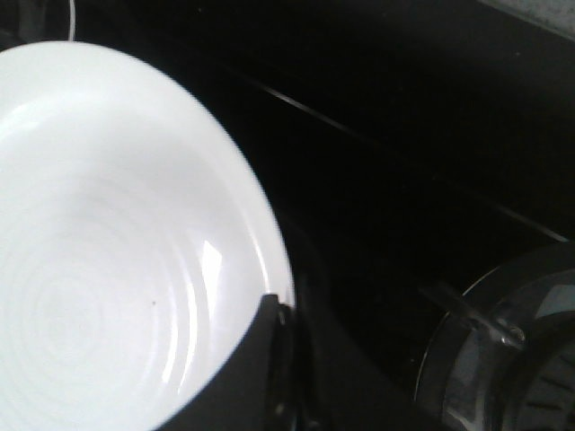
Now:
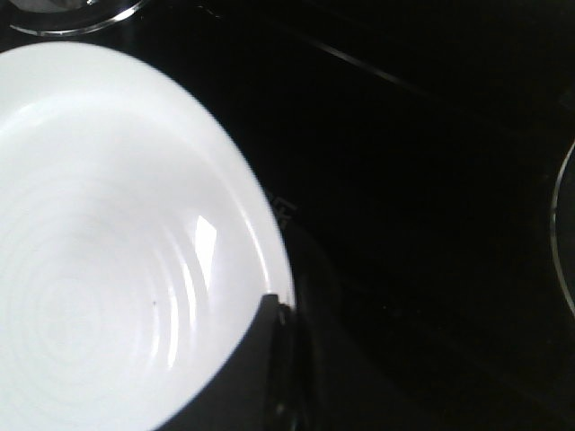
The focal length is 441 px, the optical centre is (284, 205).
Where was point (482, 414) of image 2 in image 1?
out of view
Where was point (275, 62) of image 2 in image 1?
hidden
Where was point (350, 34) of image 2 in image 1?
hidden
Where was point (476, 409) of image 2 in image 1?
out of view
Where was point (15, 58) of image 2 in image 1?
moved
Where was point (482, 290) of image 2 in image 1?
out of view
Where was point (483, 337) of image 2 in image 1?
out of view
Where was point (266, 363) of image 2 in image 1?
on the gripper
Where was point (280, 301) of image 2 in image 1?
on the gripper
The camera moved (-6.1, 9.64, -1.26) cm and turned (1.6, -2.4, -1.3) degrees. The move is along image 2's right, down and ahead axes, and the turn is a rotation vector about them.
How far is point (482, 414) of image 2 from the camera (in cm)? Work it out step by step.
Same point in image 1: out of view, so can't triangulate
Depth by eye ≈ 20.5 cm
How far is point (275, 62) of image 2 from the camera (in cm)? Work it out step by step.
Same point in image 1: hidden, so can't triangulate
Depth by eye ≈ 25.7 cm
